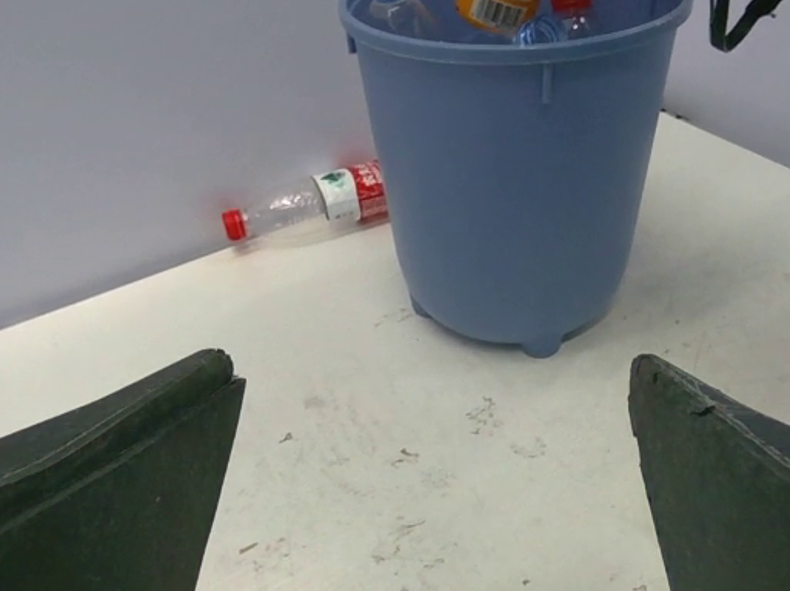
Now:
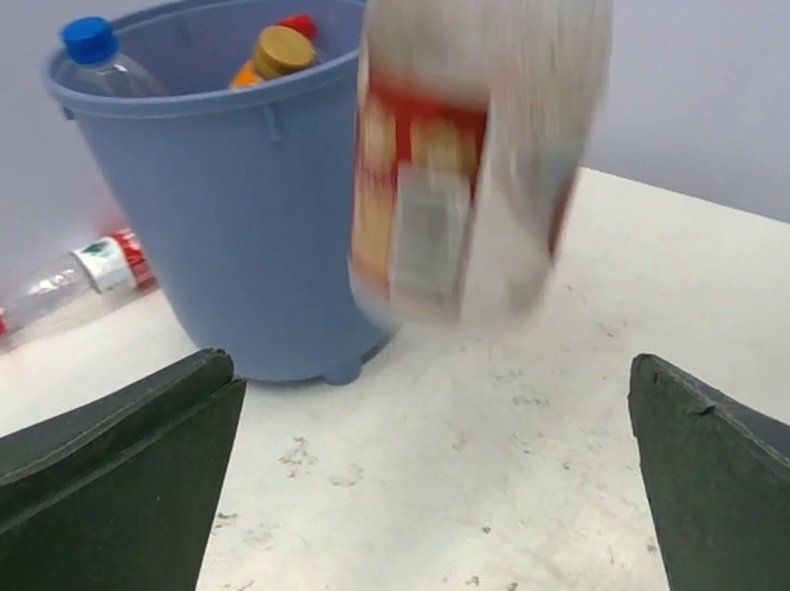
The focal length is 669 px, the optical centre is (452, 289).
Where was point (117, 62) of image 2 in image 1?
[407, 1]
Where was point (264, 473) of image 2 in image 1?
[449, 423]
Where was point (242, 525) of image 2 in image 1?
[422, 466]
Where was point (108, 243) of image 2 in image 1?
[344, 175]
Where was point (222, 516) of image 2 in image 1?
[405, 452]
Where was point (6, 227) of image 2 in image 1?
[265, 143]
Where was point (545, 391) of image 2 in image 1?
hidden
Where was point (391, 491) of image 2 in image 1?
[571, 475]
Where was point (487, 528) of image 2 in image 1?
hidden
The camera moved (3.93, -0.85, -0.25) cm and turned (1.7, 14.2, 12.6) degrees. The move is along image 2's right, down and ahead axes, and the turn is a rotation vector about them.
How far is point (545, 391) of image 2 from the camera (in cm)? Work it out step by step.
Match in image 1: hidden, so can't triangulate
Depth by eye ~ 54.8 cm
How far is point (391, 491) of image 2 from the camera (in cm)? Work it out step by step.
Match in image 1: (571, 475)
Lens distortion: small
Without the rotation = (571, 475) rotated by (-1.7, -14.2, -12.6) degrees = (445, 480)
Shift in x = 445 - 391 = 54 px
Pixels from centre = 445 - 452 = -7 px
Depth = (focal length * move right - pixels from centre * move ahead) / shift = (669 * 3.93 - (-7) * (-0.25)) / 54 = (2629.17 - 1.75) / 54 = 2627.42 / 54 = 48.7 cm
